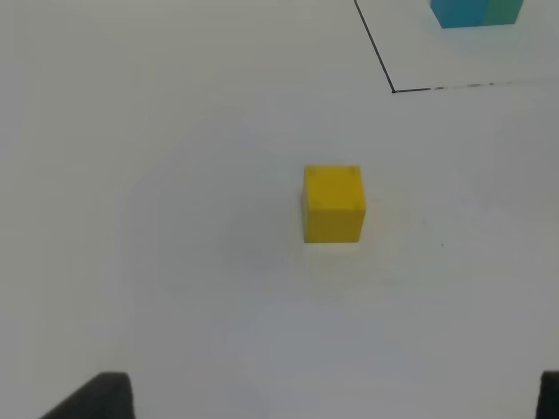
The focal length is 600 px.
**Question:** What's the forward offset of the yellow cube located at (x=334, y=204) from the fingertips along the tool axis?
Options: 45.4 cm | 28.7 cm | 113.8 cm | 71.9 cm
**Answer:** 28.7 cm

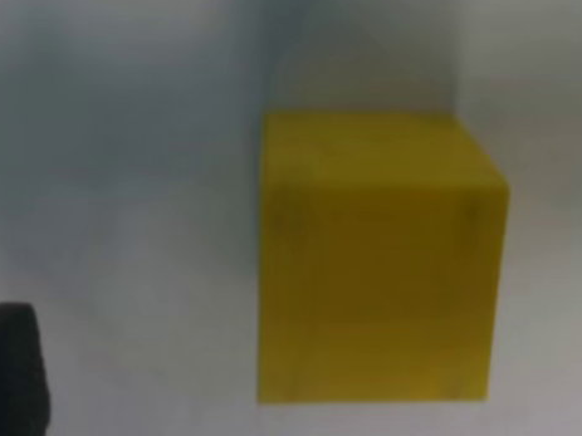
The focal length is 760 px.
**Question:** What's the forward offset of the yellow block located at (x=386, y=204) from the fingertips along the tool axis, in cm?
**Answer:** 1.2 cm

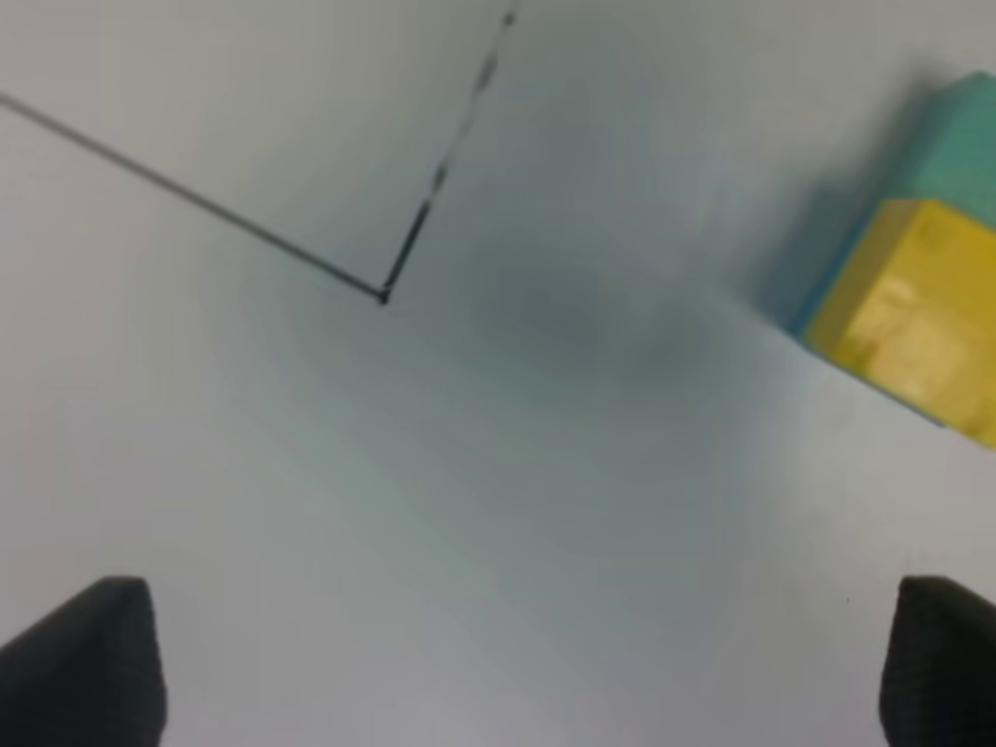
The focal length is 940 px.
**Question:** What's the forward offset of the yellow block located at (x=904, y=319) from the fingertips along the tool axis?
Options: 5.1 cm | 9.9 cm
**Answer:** 9.9 cm

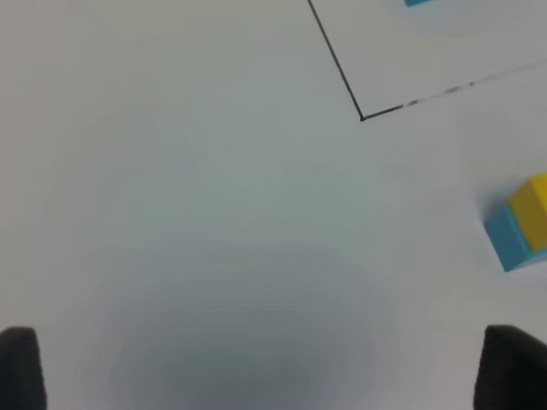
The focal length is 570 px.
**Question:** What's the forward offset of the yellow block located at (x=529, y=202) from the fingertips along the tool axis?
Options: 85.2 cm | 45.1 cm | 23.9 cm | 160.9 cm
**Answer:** 23.9 cm

